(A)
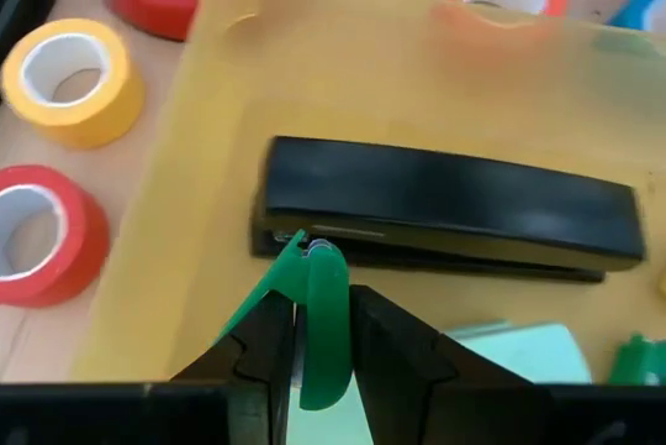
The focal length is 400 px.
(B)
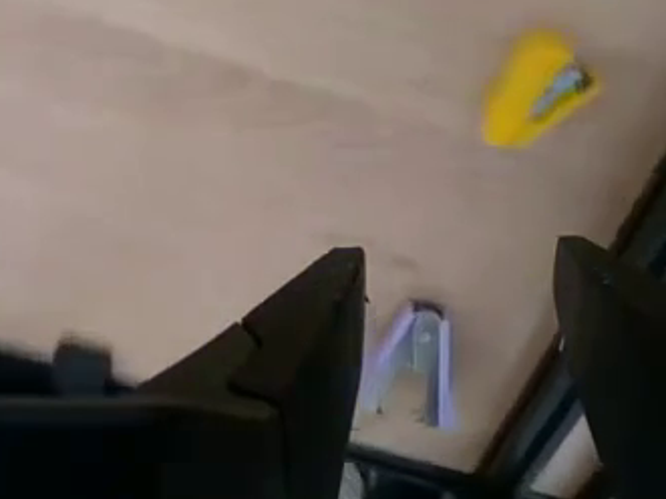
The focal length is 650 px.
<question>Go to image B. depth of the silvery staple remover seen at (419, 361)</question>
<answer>11.6 inches</answer>
